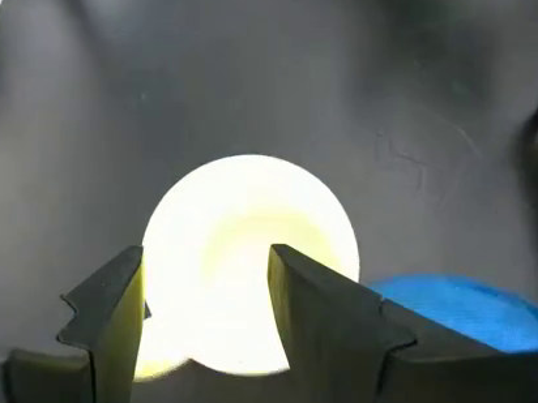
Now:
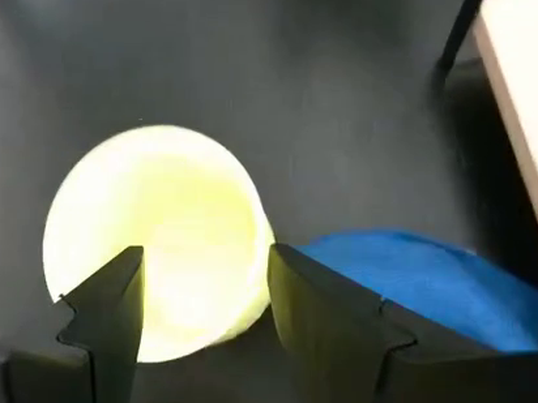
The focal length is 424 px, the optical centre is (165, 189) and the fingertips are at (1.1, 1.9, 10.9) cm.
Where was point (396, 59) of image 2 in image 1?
[483, 113]
